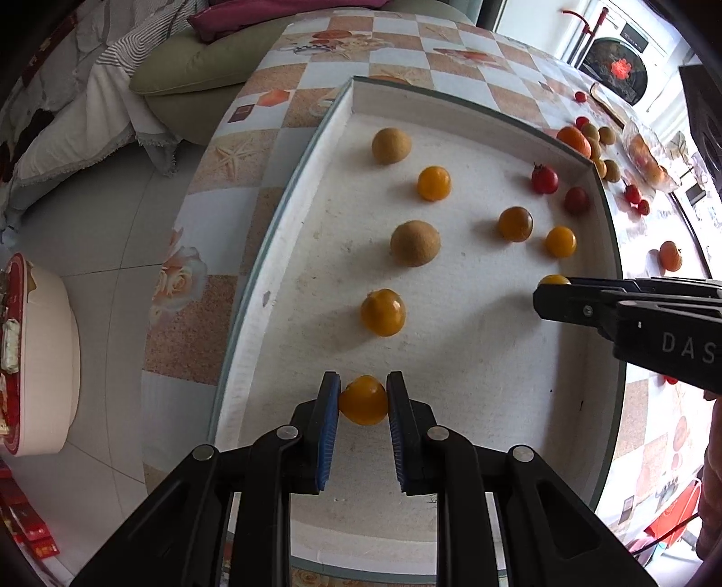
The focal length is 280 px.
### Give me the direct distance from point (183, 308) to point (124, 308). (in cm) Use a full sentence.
The distance from point (183, 308) to point (124, 308) is 89.4 centimeters.

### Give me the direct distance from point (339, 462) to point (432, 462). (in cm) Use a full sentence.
The distance from point (339, 462) to point (432, 462) is 6.9 centimeters.

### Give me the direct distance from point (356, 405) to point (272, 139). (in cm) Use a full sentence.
The distance from point (356, 405) to point (272, 139) is 19.0 centimeters.

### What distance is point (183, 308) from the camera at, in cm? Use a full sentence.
Point (183, 308) has a depth from the camera of 14.1 centimeters.

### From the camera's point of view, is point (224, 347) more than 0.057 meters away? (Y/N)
Y

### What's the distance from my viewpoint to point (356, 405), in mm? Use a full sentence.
The distance between the lens and point (356, 405) is 109 millimeters.

